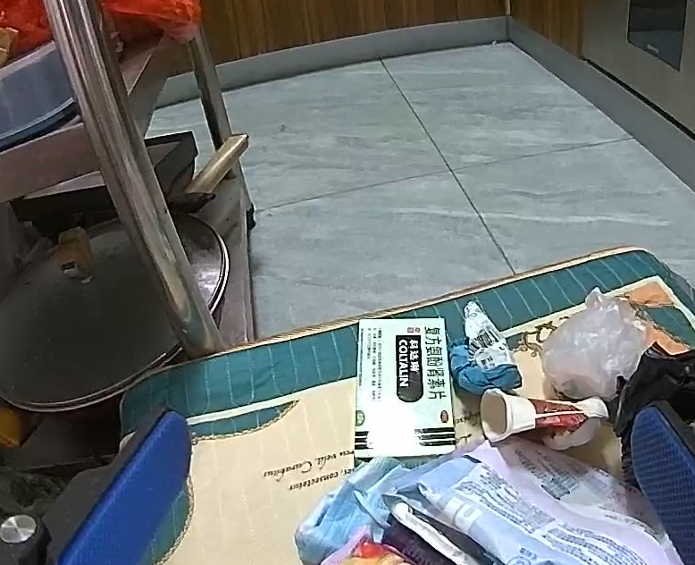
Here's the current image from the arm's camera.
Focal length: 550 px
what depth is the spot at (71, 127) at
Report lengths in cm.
33.2 centimeters

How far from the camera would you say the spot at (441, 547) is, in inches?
10.7 inches

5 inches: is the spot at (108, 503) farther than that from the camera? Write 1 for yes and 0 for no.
0

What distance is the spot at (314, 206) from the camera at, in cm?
107.7 centimeters

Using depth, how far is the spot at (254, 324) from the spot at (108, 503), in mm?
786 millimeters

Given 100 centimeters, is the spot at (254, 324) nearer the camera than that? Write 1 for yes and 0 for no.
1

